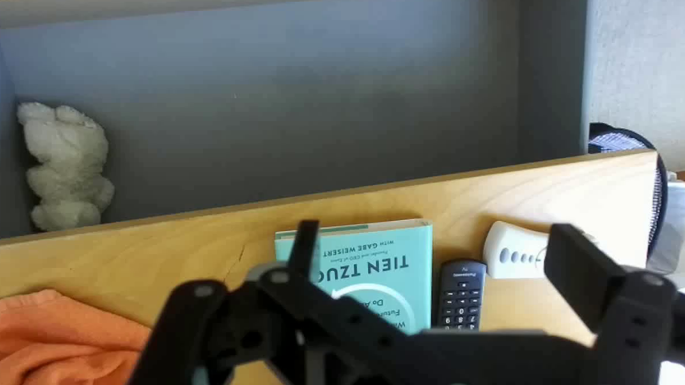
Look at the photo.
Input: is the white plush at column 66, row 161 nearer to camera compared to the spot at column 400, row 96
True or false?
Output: true
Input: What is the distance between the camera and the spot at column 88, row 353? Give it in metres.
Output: It's about 0.424m away.
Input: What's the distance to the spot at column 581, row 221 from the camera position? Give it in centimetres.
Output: Estimated at 47.5cm.
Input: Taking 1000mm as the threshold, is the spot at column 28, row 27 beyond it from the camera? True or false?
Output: false
